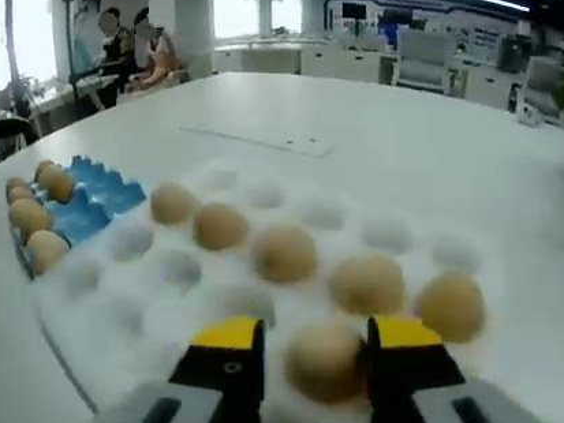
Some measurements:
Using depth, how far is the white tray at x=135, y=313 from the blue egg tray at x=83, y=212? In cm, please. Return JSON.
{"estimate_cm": 16.3}
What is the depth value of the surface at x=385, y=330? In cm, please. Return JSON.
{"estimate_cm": 8.7}
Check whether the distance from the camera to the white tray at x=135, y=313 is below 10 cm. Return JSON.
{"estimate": false}
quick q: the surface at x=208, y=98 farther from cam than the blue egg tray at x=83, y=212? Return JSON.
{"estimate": true}
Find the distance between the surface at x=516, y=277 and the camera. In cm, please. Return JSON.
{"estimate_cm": 17.2}
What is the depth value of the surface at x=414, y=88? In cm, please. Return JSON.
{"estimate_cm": 200.6}
